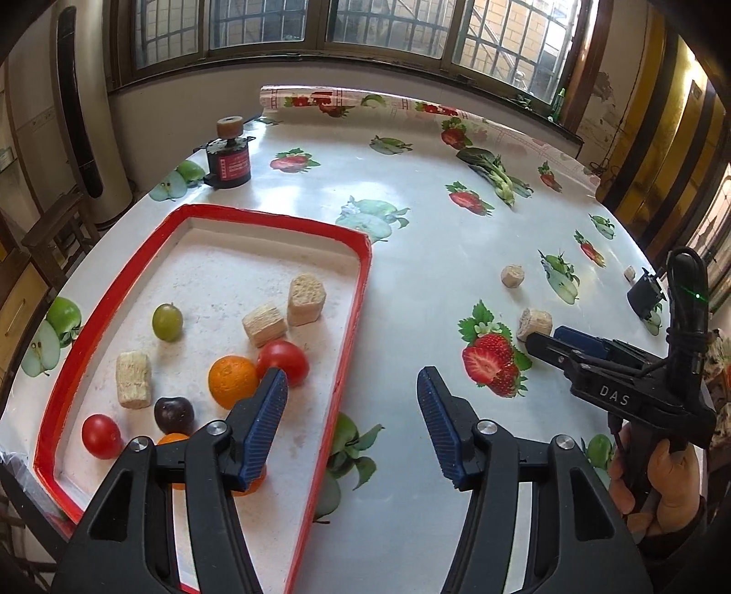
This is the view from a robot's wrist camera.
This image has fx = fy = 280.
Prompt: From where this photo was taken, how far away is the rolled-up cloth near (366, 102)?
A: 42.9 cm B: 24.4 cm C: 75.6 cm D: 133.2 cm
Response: A

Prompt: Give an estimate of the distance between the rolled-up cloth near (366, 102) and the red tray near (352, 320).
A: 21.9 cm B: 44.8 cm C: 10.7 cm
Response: B

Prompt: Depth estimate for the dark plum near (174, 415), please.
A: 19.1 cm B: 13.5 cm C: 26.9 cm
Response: B

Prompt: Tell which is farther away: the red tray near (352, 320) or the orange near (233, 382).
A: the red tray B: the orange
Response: A

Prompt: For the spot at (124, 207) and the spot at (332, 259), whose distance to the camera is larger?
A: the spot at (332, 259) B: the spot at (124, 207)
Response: B

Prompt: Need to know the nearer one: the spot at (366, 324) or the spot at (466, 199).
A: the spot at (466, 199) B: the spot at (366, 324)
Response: B

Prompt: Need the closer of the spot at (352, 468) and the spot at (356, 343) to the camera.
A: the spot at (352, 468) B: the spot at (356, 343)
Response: A

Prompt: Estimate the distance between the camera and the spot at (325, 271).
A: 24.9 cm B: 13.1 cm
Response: A

